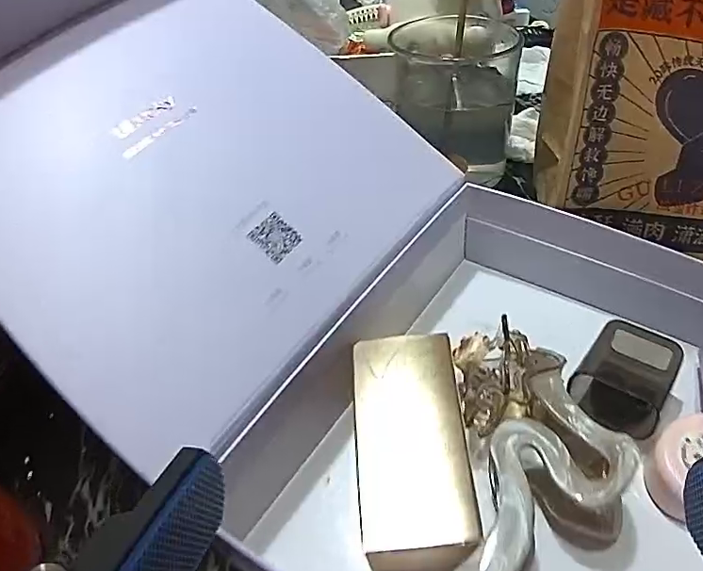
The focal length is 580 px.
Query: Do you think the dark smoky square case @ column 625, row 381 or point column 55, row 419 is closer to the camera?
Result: The dark smoky square case @ column 625, row 381.
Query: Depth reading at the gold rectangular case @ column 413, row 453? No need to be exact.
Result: About 215 millimeters.
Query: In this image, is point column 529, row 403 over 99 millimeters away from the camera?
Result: Yes.
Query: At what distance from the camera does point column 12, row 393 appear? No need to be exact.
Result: About 290 millimeters.
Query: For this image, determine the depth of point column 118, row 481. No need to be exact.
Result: About 265 millimeters.
